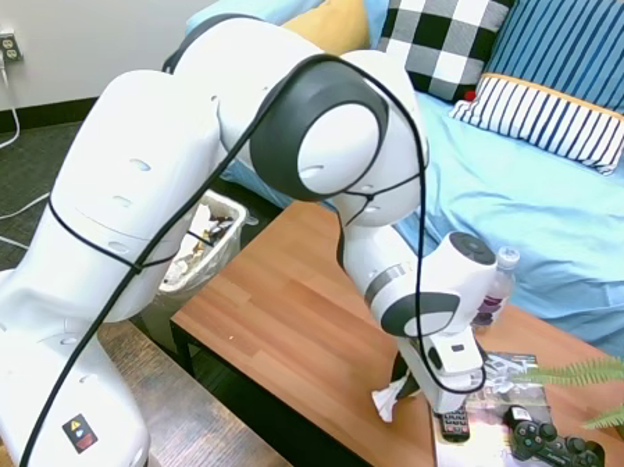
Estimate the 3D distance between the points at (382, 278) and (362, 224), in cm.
16.8
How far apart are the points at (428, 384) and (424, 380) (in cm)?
1.1
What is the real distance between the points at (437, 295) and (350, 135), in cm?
38.5
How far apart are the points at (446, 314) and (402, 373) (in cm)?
25.0
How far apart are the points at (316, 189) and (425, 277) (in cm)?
35.7
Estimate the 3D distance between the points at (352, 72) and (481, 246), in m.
0.42
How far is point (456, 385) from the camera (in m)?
0.76
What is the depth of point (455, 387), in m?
0.76
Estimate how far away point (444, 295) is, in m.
0.68
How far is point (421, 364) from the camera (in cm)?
82.1
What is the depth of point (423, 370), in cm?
81.8
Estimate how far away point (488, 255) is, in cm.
68.7
